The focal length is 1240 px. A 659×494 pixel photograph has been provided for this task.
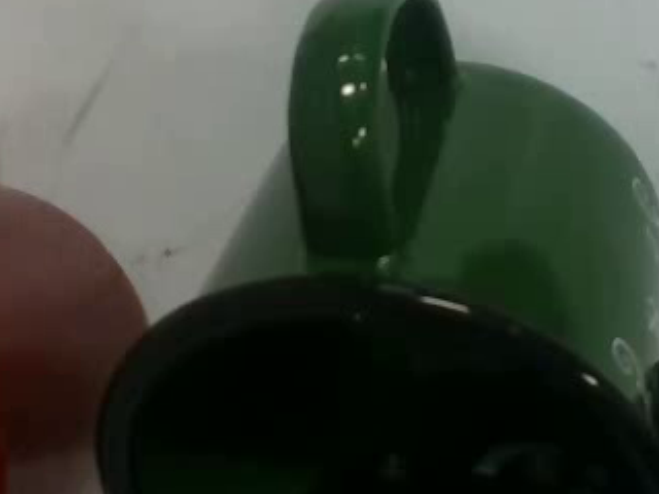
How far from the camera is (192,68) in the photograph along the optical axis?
0.943 ft

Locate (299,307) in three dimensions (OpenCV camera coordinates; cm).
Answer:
(-0.3, 0.7, 14.2)

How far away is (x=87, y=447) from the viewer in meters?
0.251

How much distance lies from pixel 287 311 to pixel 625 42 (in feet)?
0.498

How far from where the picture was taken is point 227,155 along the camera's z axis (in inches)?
11.32

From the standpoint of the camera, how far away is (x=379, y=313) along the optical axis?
0.140 m

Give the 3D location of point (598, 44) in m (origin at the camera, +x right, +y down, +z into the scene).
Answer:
(0.059, -0.045, 0.268)

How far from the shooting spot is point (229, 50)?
0.285 meters

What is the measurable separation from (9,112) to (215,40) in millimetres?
51

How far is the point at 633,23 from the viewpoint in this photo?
266mm

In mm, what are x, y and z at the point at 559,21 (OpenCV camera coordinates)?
(50, -50, 270)

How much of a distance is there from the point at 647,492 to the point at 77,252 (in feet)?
0.522

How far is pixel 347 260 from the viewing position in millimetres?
144

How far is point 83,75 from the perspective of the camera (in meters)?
0.292

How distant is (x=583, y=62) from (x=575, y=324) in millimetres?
132

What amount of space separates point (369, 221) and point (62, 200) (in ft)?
0.550

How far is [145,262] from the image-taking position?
0.964 feet
